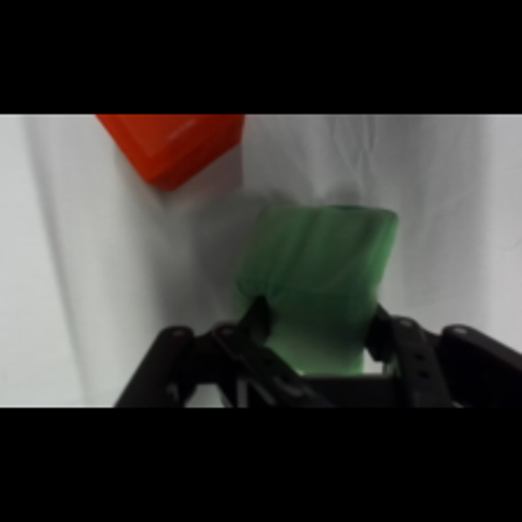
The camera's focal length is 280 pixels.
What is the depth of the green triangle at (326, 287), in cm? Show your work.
Physical size ~ 6.7 cm
Edge pixels: (238, 266), (377, 300)
Apparent size = sqrt((377 - 238)**2 + (300 - 266)**2) = 143 px
Distance = focal length * physical size / apparent size = 280 * 6.7 / 143 = 13.1 cm
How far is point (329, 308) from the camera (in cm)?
12.6
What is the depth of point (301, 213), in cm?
14.4
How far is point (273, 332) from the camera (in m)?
0.138
